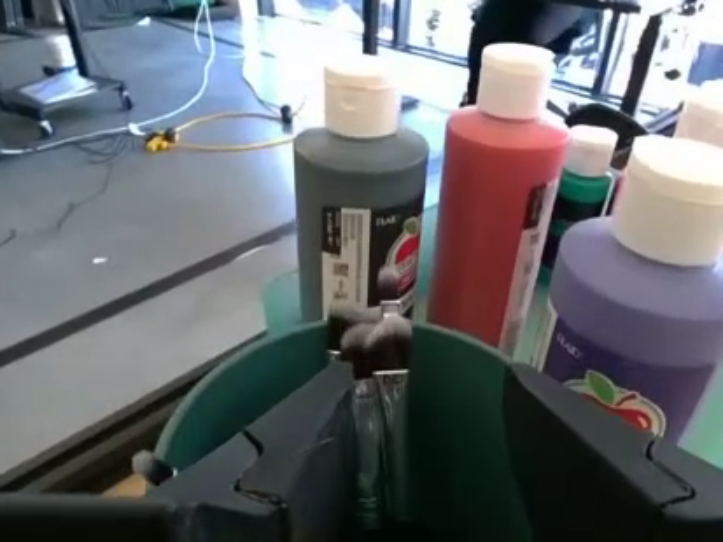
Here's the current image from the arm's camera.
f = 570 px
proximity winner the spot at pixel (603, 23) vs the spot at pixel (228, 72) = spot at pixel (603, 23)
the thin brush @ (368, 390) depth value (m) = 0.13
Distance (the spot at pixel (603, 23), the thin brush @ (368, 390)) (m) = 3.16
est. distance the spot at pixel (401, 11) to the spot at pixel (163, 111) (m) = 1.90
